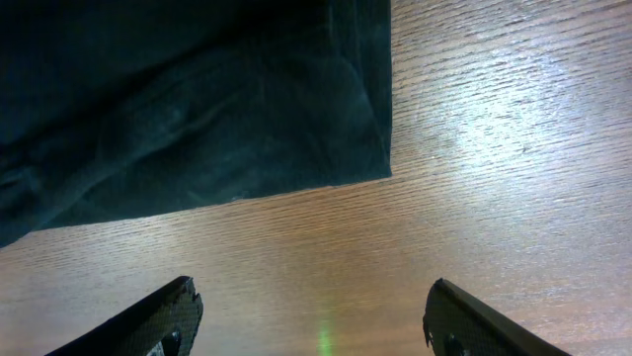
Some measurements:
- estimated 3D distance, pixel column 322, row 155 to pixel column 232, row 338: 8.2 inches
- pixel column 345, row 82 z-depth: 4.1 inches
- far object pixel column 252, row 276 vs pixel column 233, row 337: Pixel column 233, row 337
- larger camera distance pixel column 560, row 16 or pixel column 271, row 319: Pixel column 271, row 319
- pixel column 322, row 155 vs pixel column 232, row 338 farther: Pixel column 232, row 338
